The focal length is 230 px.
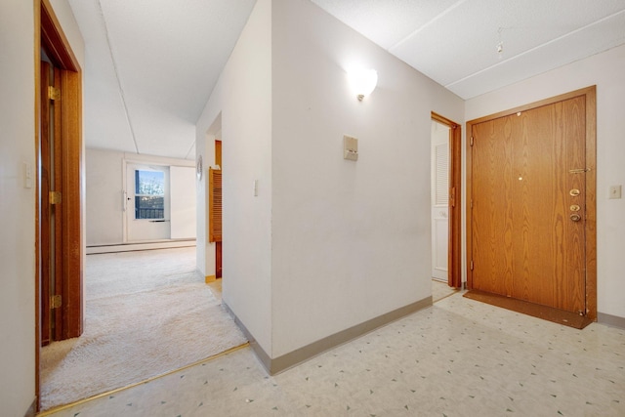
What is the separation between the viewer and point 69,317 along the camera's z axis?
1.86 meters

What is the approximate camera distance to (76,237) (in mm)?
1862

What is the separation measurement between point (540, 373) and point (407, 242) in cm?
120

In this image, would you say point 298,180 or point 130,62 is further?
point 130,62

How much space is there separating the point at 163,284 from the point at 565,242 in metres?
4.75

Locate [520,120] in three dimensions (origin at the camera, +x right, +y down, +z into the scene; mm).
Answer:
(2333, -988, 2631)

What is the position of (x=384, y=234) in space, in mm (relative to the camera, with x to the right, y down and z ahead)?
(643, 236, 2096)

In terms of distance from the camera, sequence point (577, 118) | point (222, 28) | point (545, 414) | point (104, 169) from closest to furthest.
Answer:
point (545, 414) → point (222, 28) → point (577, 118) → point (104, 169)

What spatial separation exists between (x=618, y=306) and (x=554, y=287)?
41 cm

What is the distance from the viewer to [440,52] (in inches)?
85.5

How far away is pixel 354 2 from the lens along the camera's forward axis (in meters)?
1.64

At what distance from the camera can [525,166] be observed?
257 cm

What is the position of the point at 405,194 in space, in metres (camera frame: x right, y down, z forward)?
(0.92, -0.13, 2.30)

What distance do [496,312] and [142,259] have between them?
615 cm

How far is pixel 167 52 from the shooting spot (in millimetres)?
2193

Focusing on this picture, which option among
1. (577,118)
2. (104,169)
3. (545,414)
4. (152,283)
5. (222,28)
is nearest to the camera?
(545,414)

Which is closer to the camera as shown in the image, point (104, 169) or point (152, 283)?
point (152, 283)

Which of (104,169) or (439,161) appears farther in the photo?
(104,169)

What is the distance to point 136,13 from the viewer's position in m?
1.74

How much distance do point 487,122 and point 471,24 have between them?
1.42m

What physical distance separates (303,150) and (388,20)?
4.15 feet

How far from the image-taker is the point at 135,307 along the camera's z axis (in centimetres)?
249

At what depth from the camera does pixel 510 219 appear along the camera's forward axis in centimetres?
269
